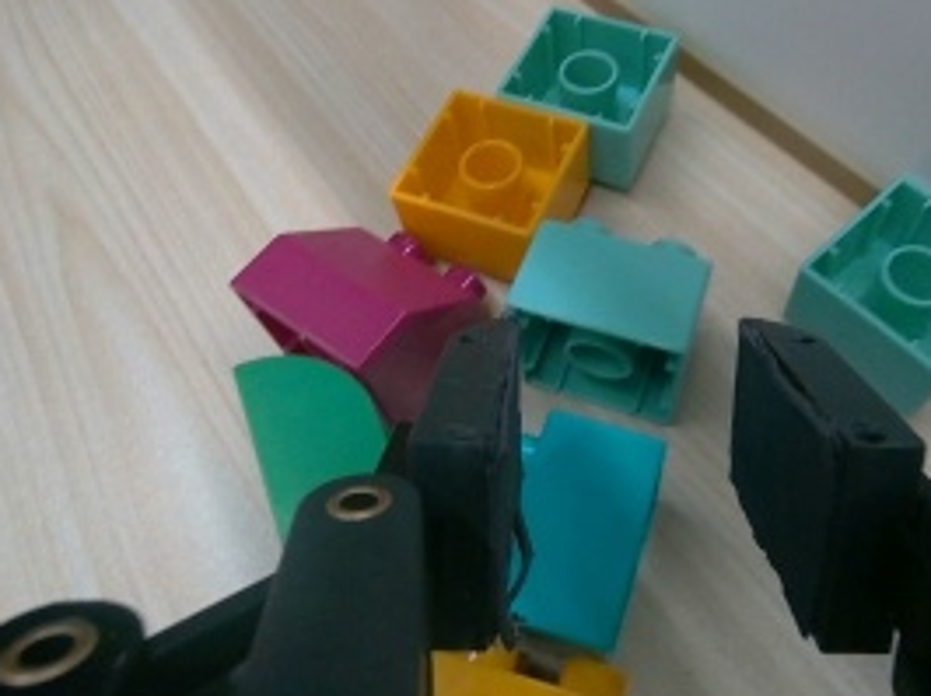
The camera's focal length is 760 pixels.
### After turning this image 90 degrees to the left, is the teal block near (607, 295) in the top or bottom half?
top

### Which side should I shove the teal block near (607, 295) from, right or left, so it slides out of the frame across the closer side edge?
left

